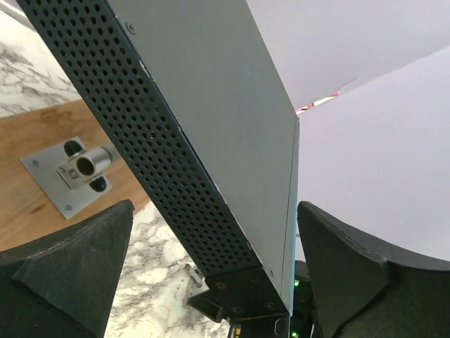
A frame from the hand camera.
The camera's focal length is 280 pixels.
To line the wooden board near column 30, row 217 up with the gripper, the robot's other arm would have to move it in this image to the right.
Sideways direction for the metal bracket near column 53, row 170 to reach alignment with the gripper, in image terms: right.
